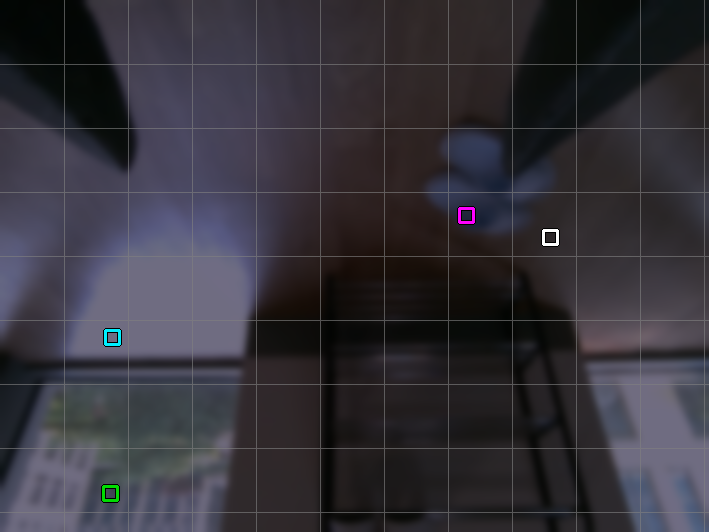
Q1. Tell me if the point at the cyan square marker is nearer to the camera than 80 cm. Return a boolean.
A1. false

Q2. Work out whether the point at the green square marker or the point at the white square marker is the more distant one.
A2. the point at the green square marker

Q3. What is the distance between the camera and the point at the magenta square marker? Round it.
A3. approx. 87 cm

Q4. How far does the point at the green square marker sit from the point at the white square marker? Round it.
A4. approx. 156 cm

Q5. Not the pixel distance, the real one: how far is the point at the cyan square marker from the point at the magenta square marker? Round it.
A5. approx. 125 cm

